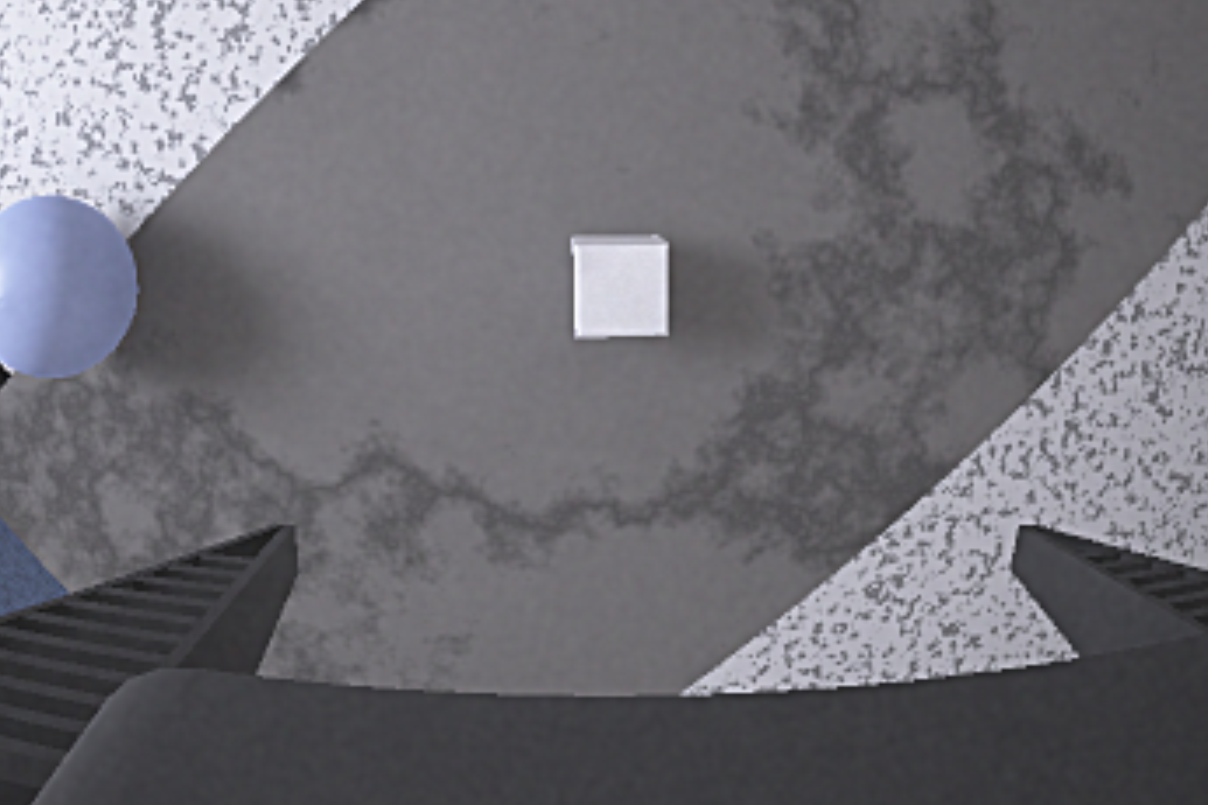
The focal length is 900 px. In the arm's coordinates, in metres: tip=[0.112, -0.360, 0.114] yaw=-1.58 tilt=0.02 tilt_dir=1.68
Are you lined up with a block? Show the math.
Block: at (621, 285)
Going straight down, the gripper lands at: (603, 315)
Offset right in the image ≈ 0.006 m
Offset up in the image ≈ 0.011 m
Image right, in the arm's axes = (cos(yaw), sin(yaw)) = (cos(-1.58), sin(-1.58)) = (-0.009, -1.000)
Image up, in the arm's axes = (-sin(yaw), cos(yaw)) = (1.000, -0.009)
Move = offset right × image right + offset up × image up = 0.006 × (-0.009, -1.000) + 0.011 × (1.000, -0.009) = (0.011, -0.006) m
Goal = tip + move = (0.112, -0.360) + (0.011, -0.006) = (0.123, -0.366) m
Length of the move = √(0.011² + (-0.006)²) = 0.013 m
Lined up (within 0.02 m)? 0.013 < 0.02, so yes
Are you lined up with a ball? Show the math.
Ball: at (50, 285)
Going straight down, the gripper lands at: (603, 315)
Offset right in the image ≈ -0.189 m
Offset up in the image ≈ 0.010 m
Image right, in the arm's axes = (cos(yaw), sin(yaw)) = (cos(-1.58), sin(-1.58)) = (-0.009, -1.000)
Image up, in the arm's axes = (-sin(yaw), cos(yaw)) = (1.000, -0.009)
Move = offset right × image right + offset up × image up = -0.189 × (-0.009, -1.000) + 0.010 × (1.000, -0.009) = (0.012, 0.189) m
Goal = tip + move = (0.112, -0.360) + (0.012, 0.189) = (0.124, -0.171) m
Length of the move = √(0.012² + 0.189²) = 0.189 m
Lined up (within 0.02 m)? 0.189 ≥ 0.02, so no
